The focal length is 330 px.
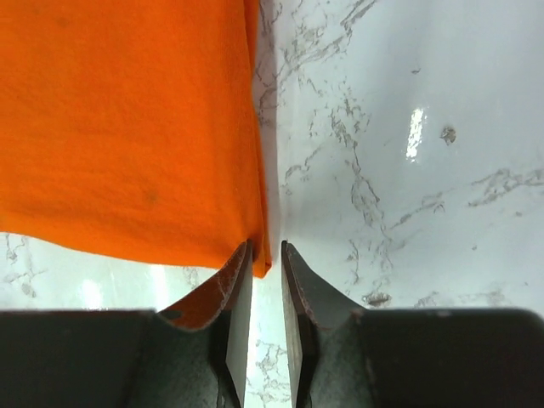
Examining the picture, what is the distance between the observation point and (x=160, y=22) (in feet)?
0.439

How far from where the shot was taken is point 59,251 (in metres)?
0.215

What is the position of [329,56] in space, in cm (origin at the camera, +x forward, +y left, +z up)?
(12.4, -2.2, 5.6)

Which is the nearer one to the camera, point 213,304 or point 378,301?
point 213,304

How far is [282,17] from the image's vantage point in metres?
0.123

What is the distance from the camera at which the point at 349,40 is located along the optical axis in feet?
0.395

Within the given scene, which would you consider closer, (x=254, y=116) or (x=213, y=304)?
(x=213, y=304)

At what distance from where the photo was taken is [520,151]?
120 mm

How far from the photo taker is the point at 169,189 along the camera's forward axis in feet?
0.532

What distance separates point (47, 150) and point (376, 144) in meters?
0.169

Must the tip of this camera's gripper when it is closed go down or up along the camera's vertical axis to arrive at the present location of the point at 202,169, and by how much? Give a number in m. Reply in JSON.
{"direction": "up", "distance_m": 0.037}

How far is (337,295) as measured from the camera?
8.9cm

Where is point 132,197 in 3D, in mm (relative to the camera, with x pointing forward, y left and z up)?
(169, 70, 4)

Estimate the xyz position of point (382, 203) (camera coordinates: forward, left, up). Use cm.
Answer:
(14.2, -4.8, 0.1)

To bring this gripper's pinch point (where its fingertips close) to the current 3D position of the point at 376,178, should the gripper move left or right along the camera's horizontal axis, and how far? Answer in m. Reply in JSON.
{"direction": "right", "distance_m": 0.046}

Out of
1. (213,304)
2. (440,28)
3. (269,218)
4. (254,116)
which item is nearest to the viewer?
(213,304)

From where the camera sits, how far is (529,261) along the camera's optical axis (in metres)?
0.135

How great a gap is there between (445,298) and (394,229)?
43mm

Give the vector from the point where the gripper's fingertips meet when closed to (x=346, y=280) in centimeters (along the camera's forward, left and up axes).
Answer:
(1.4, -3.9, -1.7)

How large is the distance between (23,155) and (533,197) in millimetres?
245

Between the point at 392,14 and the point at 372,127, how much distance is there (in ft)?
0.129

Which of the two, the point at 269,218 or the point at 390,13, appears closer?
the point at 390,13

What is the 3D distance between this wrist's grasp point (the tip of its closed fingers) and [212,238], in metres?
0.031

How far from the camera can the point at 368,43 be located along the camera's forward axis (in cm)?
11.9

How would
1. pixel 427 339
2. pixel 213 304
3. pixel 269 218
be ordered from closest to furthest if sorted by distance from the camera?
pixel 427 339, pixel 213 304, pixel 269 218

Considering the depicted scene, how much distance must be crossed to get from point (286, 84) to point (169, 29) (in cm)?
5.3

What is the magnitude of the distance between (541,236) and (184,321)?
139mm
